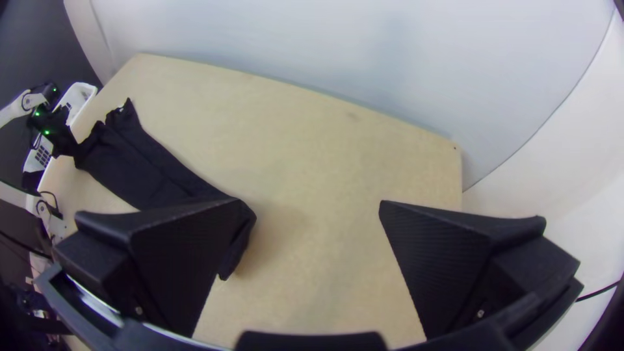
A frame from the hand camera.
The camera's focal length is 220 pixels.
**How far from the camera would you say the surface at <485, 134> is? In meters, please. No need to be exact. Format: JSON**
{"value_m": 0.53}

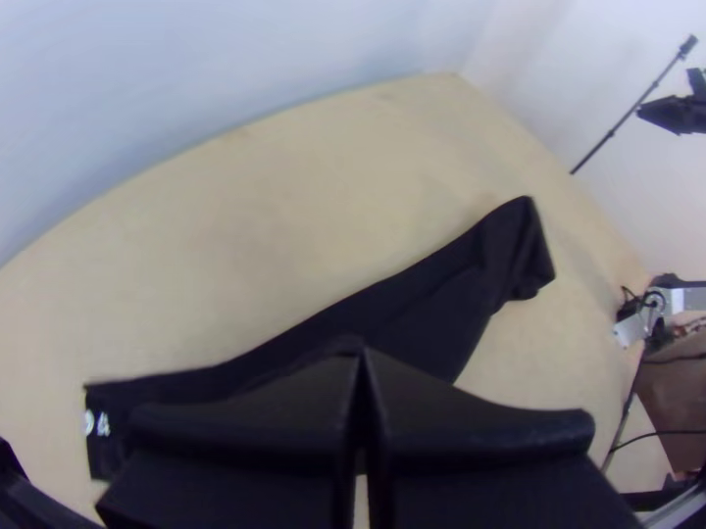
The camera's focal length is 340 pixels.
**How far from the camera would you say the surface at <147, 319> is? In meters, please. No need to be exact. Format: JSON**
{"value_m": 0.30}

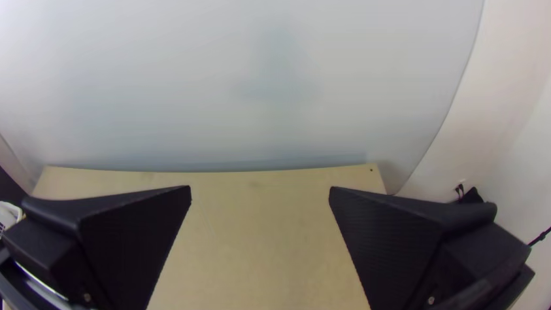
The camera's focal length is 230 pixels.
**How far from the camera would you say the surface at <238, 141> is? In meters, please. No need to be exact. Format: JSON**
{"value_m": 0.55}

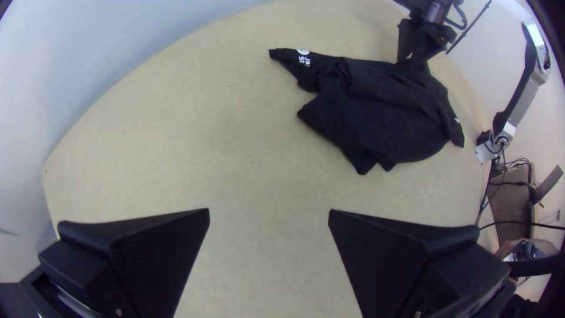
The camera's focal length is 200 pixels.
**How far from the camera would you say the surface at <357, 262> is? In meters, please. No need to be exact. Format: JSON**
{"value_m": 0.07}

